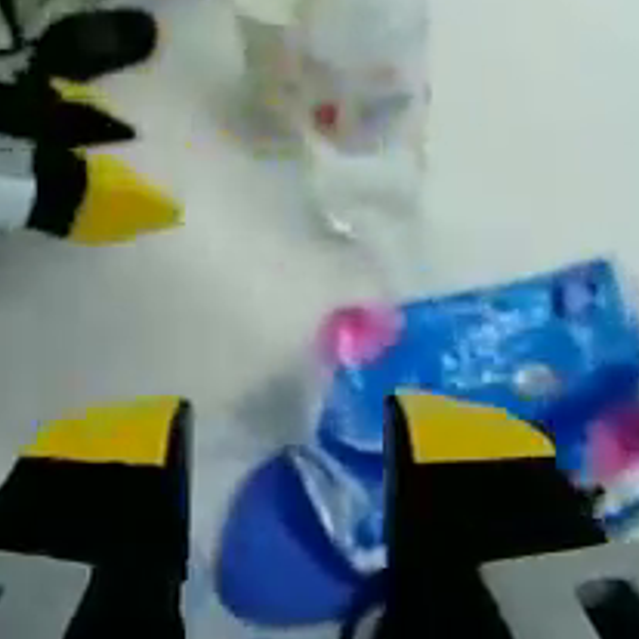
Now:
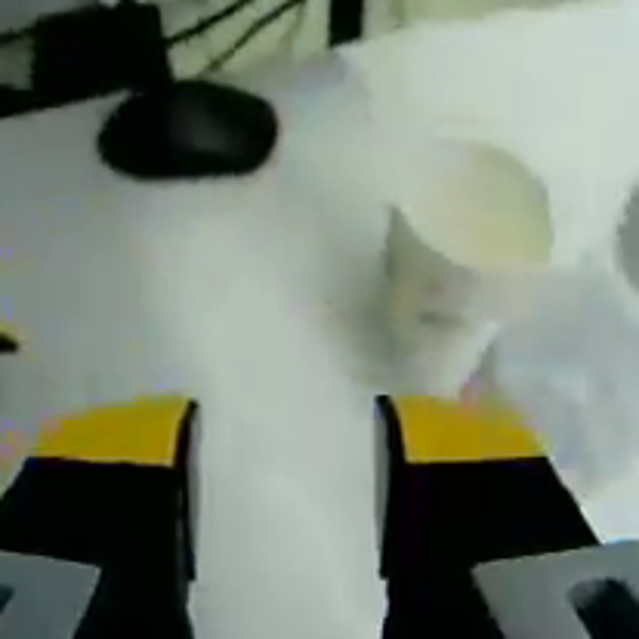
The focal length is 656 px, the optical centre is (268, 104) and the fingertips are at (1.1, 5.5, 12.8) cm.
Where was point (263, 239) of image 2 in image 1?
[164, 103]
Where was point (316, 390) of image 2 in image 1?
[228, 183]
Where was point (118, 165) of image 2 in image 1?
[45, 81]
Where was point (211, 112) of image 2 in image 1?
[102, 24]
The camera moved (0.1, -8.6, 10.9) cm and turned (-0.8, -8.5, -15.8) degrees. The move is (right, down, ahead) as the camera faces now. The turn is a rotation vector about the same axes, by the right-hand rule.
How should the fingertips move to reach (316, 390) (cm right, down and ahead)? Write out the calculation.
Match in image 1: (228, 183)
Lens distortion: too large to triangulate
Estimated depth ~ 25.7 cm
Right of the camera ~ 2.0 cm
Down from the camera ~ 12.1 cm
Offset = (right, down, depth) - fingertips = (2.0, 12.1, 25.7) - (1.1, 5.5, 12.8) = (0.9, 6.6, 12.9) cm
If I closed now, would that point be between the fingertips? no
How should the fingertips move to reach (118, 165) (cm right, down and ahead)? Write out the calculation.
Match in image 1: (45, 81)
Lens distortion: small
Without the rotation = (45, 81) rotated by (0.8, 8.5, 15.8) degrees = (163, 28)
Disparity in y = 28 - 165 = -137 px
Pixels from centre = 28 - 104 = -76 px
Depth = (focal length * move down - pixels from centre * move ahead) / disparity = (656 * (-8.6) - (-76) * 10.9) / (-137) = (-5641.6 - (-828.4)) / (-137) = -4813.2 / (-137) = 35.1 cm
Right of the camera ~ -8.2 cm
Down from the camera ~ 3.3 cm
Offset = (right, down, depth) - fingertips = (-8.2, 3.3, 35.1) - (1.1, 5.5, 12.8) = (-9.3, -2.2, 22.3) cm
If I closed now, would that point be between the fingertips? no
